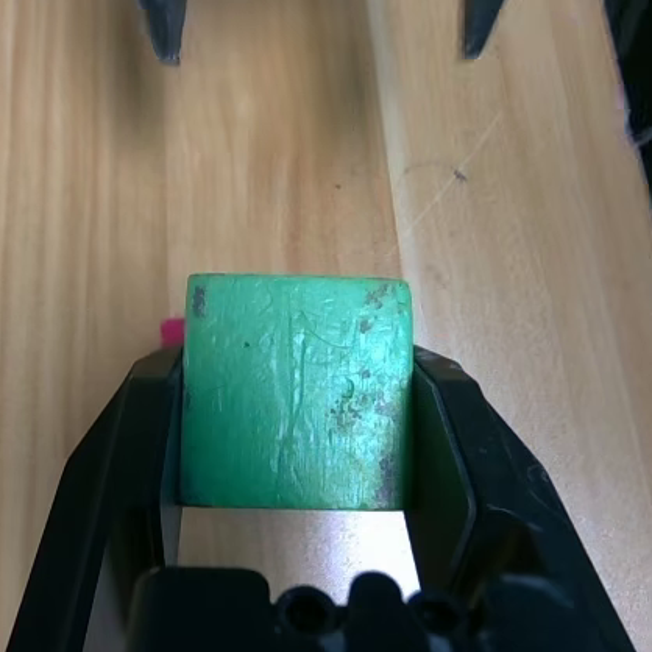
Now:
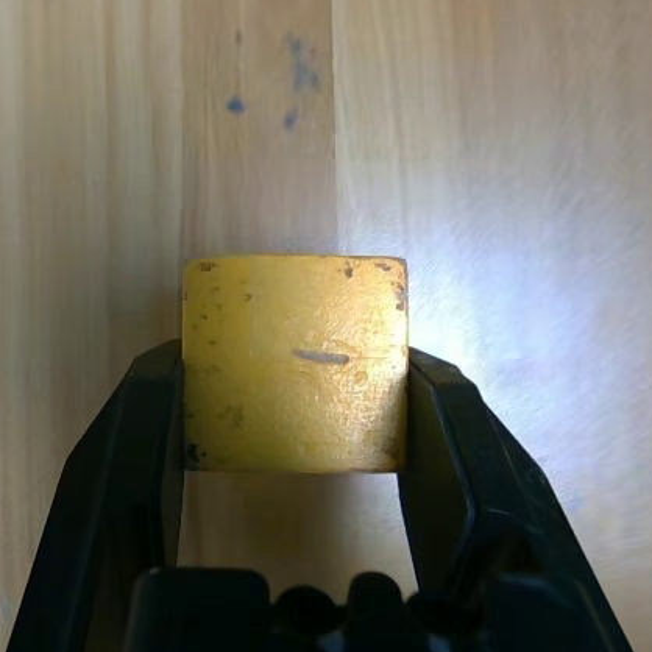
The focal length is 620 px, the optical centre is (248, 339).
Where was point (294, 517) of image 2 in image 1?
out of view
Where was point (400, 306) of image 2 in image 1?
moved
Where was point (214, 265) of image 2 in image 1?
moved
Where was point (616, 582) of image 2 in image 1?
out of view
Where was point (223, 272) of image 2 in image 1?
moved
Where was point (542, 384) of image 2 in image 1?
out of view
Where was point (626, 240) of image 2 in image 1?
out of view
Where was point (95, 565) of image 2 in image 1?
on the gripper
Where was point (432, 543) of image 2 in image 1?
on the gripper
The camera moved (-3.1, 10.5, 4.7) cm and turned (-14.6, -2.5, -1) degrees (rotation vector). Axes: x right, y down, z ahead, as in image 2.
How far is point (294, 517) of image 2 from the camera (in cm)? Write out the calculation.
Match in image 1: out of view, so can't triangulate
Depth ≈ 15.7 cm
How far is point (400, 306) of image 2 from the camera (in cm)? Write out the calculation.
Match in image 1: it moved, so can't triangulate
Depth ≈ 10.8 cm
